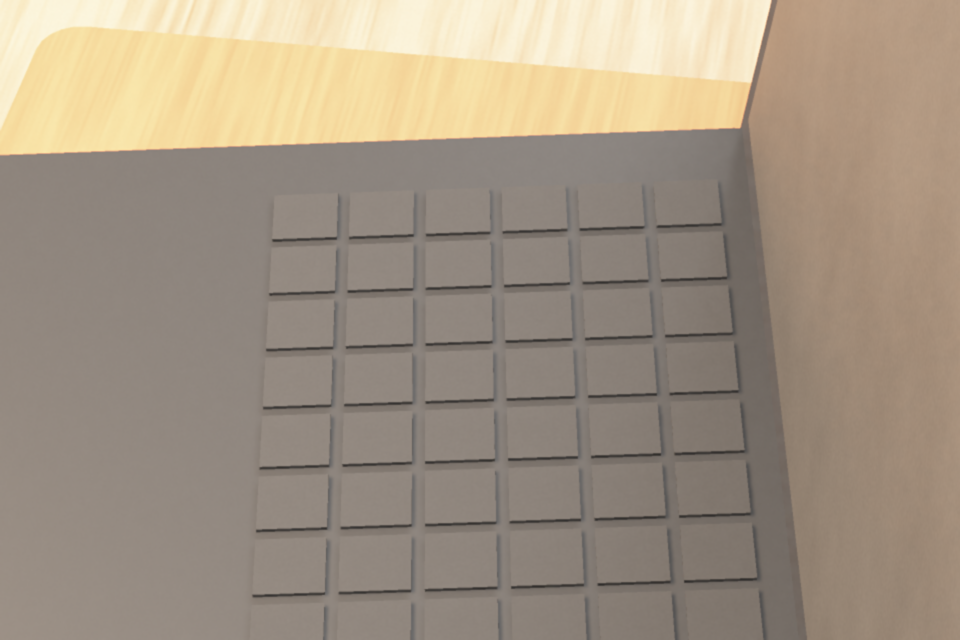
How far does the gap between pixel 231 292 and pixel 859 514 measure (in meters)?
0.196

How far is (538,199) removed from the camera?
29.33 inches

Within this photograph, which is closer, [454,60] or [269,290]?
[269,290]

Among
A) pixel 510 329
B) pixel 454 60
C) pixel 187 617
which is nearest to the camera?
pixel 187 617

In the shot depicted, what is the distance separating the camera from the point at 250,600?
65.8cm

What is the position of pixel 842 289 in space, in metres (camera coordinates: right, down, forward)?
(0.076, -0.006, 0.625)

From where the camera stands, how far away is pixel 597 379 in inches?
27.56

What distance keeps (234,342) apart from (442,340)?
0.050 meters

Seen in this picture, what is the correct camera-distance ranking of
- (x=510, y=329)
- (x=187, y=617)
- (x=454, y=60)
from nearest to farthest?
(x=187, y=617) → (x=510, y=329) → (x=454, y=60)

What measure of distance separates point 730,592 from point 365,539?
0.270 feet

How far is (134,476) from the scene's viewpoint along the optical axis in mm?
685

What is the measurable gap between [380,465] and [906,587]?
0.169 meters

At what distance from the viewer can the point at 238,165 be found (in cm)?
76.0

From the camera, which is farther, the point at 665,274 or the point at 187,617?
the point at 665,274

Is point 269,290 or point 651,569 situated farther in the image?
point 269,290

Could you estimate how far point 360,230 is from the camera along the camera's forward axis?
2.426 ft

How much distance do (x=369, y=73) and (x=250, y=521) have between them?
6.74 inches

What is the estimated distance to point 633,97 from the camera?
0.791 metres

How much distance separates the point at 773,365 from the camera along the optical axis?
696 mm

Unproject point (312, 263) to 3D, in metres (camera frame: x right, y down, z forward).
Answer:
(-0.041, -0.014, 0.732)

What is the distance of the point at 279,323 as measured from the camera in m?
0.717

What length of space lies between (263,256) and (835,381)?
0.562ft

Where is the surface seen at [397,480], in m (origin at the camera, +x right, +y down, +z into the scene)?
(-0.019, 0.037, 0.680)
